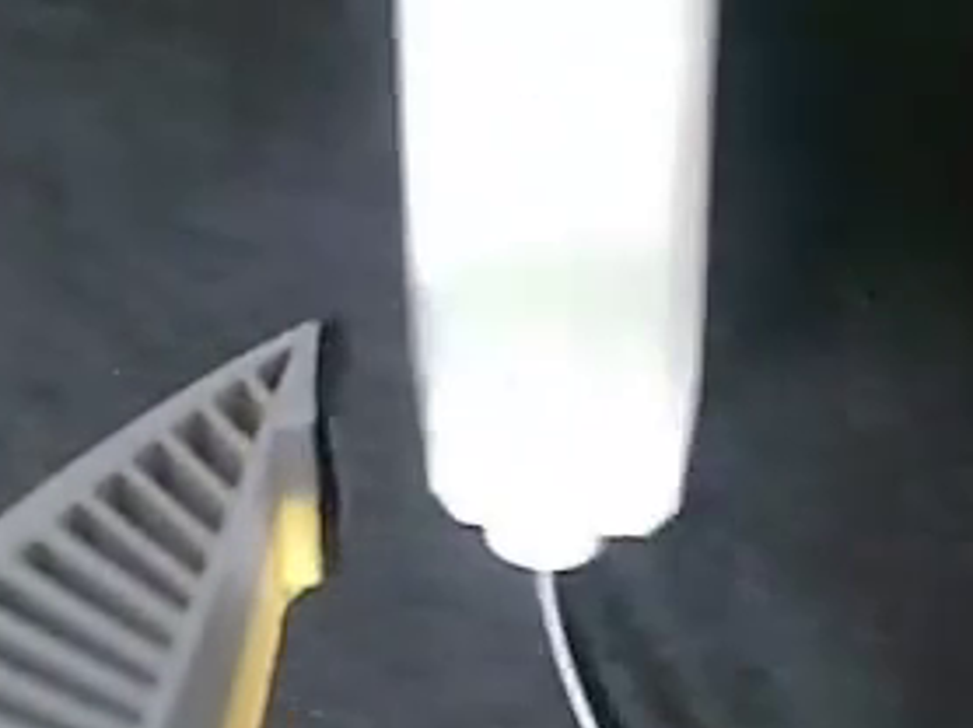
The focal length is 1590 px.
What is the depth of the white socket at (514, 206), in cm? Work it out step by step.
Actual span: about 2.2 cm
Edges: (404, 206), (708, 206)
Span in the image = 708 - 404 = 304 px
Distance = focal length * actual span / span in the image = 1590 * 2.2 / 304 = 11.5 cm
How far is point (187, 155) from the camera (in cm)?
15.2
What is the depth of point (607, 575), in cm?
15.1
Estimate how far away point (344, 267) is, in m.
0.150
